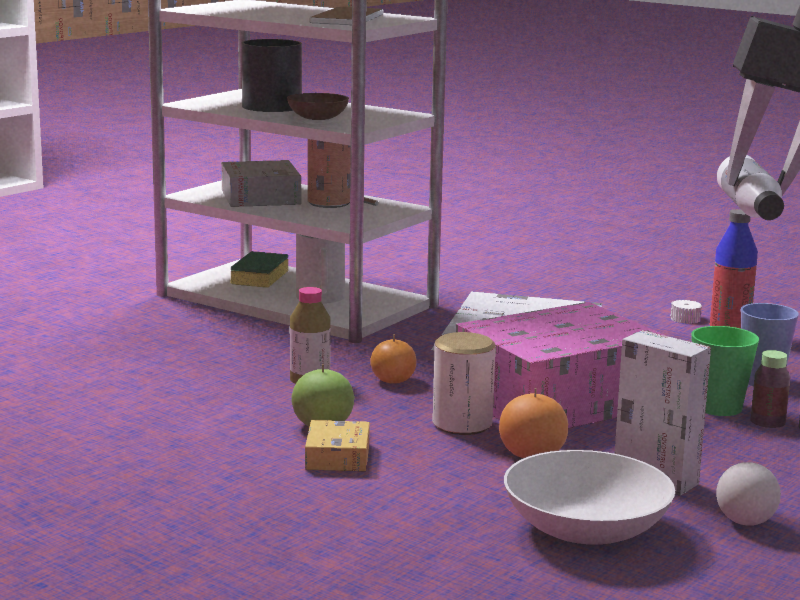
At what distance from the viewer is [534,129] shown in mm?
3737

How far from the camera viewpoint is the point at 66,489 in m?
1.639

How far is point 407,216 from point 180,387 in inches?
18.07

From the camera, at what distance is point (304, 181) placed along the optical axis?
3.123 m

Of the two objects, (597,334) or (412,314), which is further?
(412,314)

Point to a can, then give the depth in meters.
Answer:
(328, 174), 2.223 meters

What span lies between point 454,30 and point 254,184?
353.0cm

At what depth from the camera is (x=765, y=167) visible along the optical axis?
10.999 ft

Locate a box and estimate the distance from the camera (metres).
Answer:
(337, 445), 1.699 metres

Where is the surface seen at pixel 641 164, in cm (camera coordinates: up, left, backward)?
(30.5, -54.4, -335.7)

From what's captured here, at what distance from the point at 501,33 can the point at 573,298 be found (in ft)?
11.042

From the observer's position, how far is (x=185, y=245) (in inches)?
103.11

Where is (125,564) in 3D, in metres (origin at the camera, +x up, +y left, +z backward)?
(-0.262, 0.272, -1.474)

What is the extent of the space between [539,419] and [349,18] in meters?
0.691

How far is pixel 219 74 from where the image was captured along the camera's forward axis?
4.488m

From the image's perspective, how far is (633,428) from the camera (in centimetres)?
167.5

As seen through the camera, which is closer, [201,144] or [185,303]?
[185,303]

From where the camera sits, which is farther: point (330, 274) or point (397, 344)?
point (330, 274)

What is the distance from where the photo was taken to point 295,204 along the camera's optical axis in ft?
7.408
